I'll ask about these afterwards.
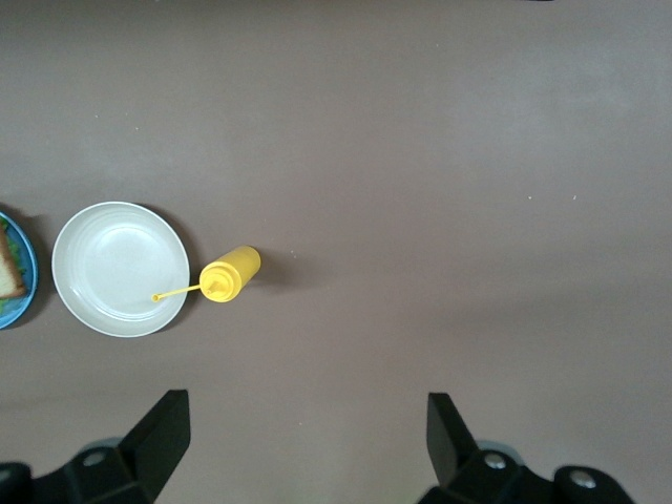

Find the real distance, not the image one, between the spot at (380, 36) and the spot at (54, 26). 44.7 cm
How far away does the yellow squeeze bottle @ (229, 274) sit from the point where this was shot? 45.5 cm
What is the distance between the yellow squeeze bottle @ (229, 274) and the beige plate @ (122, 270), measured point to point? 24.5 cm
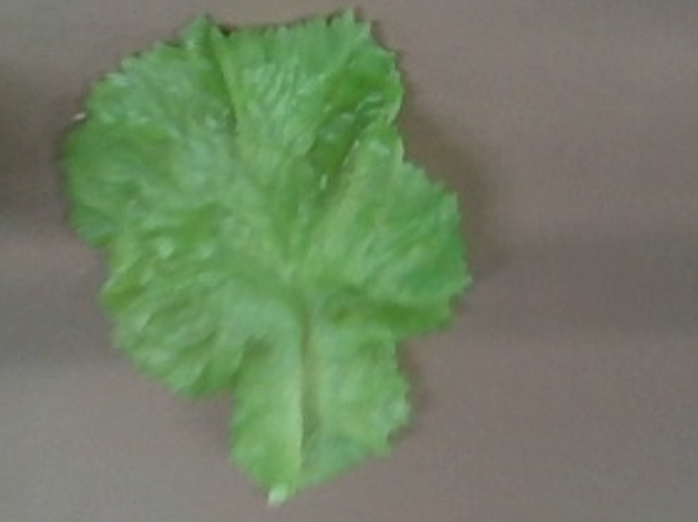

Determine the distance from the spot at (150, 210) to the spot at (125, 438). 9.9 cm
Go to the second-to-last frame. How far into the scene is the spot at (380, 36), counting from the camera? 55.1 cm
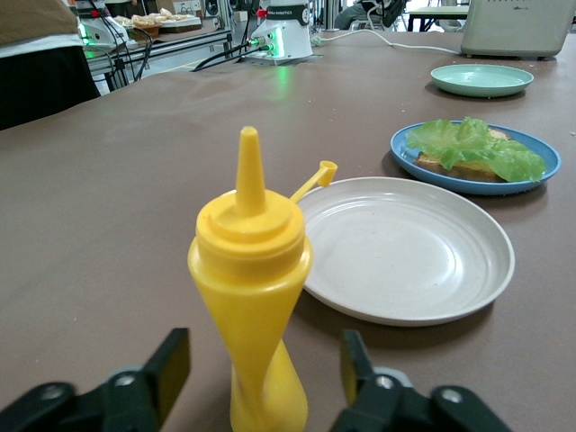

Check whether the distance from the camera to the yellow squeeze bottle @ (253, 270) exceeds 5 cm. yes
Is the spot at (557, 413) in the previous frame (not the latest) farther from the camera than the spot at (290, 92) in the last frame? no
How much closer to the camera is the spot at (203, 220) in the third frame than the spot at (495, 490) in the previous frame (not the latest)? 22.9 cm
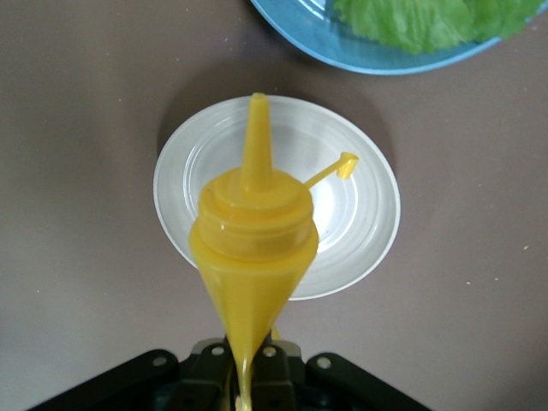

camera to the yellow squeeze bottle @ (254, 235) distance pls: 11.8 cm
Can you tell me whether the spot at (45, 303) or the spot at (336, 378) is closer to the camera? the spot at (336, 378)
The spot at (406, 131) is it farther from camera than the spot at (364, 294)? no
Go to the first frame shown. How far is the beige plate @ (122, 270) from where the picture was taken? 59.9 cm
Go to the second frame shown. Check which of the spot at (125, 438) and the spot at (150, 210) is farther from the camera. the spot at (125, 438)
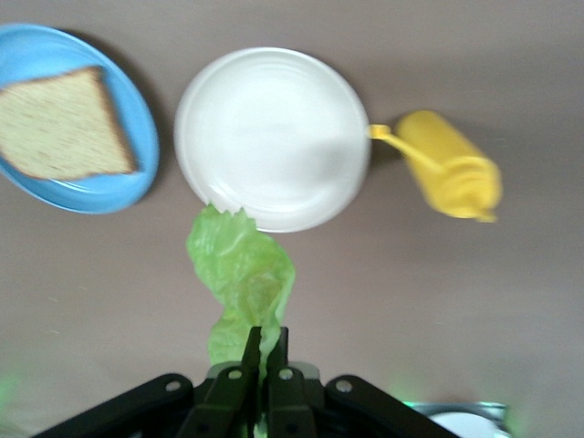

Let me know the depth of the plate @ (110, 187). 41.3 cm
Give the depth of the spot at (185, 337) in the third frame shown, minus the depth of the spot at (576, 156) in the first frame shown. -42.4 cm
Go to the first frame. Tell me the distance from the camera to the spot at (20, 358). 62.8 cm
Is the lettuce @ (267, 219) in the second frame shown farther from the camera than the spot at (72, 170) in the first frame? no
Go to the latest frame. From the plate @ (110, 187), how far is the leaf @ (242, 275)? 33.0 cm
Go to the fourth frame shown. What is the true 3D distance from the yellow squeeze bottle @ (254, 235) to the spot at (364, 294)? 26.1 cm
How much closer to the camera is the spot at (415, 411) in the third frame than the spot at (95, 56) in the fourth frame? 14.3 cm
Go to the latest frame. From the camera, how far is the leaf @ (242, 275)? 15.3 cm
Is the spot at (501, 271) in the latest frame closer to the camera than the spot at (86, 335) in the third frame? no
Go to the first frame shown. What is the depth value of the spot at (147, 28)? 55.1 cm
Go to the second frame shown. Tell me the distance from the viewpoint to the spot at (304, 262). 28.9 cm
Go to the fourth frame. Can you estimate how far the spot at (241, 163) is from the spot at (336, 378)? 19.6 cm
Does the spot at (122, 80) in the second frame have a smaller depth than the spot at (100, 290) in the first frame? yes
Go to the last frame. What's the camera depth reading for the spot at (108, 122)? 36.5 cm
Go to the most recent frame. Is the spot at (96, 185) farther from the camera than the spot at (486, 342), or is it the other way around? the spot at (486, 342)
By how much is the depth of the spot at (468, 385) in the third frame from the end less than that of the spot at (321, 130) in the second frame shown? 5.5 cm
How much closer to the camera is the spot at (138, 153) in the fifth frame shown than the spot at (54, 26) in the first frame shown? 15.8 cm
